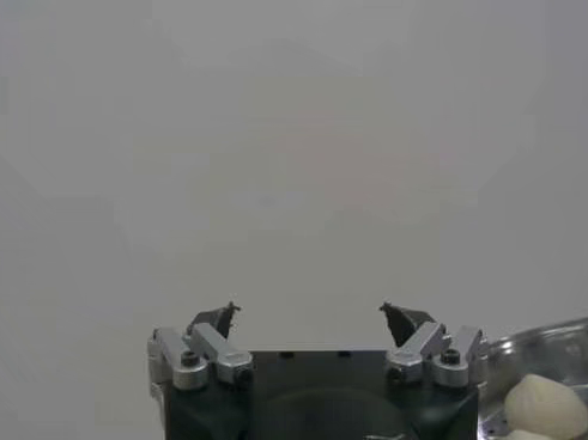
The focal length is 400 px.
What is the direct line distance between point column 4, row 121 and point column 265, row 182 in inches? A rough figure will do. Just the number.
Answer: 13
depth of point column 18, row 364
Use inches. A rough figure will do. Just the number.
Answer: 21
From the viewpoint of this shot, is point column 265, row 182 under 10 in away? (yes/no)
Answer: No.
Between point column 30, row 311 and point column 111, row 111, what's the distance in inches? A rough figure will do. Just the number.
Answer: 11
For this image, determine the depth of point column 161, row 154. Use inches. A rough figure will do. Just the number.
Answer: 20
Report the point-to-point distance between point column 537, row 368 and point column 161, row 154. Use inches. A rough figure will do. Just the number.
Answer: 21
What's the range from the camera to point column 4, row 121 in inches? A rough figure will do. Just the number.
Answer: 19
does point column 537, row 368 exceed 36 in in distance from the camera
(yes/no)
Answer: No.
